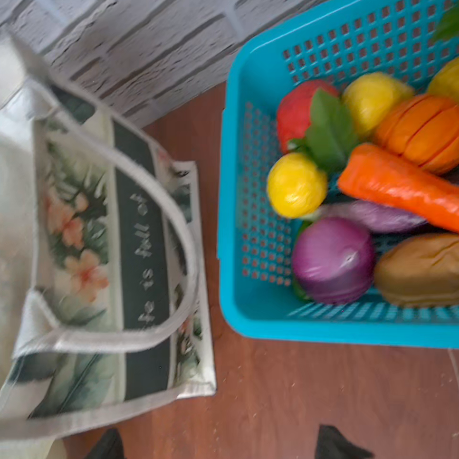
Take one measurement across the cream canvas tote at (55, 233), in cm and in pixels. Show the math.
Actual size: about 27.9 cm
Edges: (54, 437), (56, 76)
Size in pixels = sqrt((56 - 54)^2 + (437 - 76)^2) = 361 px
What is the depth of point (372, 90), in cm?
28.9
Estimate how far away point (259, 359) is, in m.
0.361
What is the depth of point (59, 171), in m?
0.254
